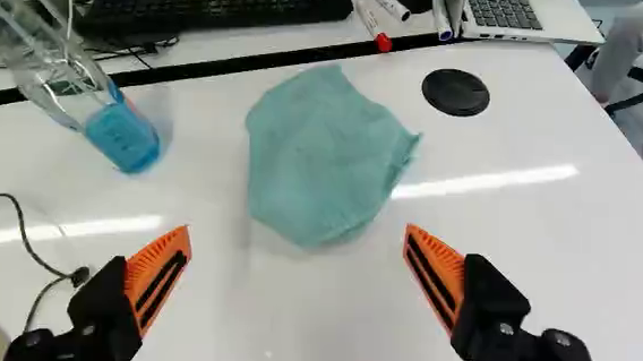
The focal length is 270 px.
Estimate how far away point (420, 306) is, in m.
0.26
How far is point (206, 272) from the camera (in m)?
0.28
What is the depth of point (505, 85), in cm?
38.6
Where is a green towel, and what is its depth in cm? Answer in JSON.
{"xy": [323, 157], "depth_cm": 30.1}
